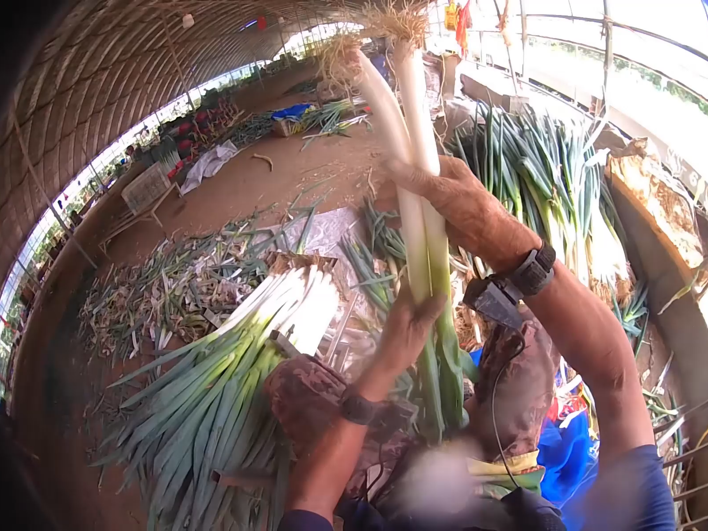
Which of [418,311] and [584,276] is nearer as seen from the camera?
[418,311]

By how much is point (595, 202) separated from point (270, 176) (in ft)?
8.040

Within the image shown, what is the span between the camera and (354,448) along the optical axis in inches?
12.18

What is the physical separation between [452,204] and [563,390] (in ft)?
2.736

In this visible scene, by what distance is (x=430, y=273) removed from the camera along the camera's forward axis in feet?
1.039

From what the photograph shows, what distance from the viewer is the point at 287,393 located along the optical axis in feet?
1.454

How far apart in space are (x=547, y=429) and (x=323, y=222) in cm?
154.9

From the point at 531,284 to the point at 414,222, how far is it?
142 millimetres

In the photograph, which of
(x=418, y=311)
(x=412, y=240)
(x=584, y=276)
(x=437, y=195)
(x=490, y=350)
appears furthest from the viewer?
(x=584, y=276)

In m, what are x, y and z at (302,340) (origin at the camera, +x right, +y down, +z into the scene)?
(-0.152, 0.214, 0.750)

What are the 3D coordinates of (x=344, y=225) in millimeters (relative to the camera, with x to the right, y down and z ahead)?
(-58, -236, 1609)

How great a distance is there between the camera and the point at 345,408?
312mm

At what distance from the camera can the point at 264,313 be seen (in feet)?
2.341

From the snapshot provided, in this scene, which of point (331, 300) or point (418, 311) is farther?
point (331, 300)

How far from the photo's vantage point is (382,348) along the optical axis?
1.080 feet

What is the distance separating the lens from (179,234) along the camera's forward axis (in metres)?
2.142

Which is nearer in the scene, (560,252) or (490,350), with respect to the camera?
(490,350)

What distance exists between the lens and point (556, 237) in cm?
76.1

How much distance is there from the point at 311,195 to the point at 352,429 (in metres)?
1.771

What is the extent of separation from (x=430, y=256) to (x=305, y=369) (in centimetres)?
31.5

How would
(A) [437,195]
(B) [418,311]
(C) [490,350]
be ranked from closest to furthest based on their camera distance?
(A) [437,195] → (B) [418,311] → (C) [490,350]

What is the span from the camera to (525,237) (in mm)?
211

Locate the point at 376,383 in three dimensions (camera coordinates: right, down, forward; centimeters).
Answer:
(2.6, 14.7, 31.6)
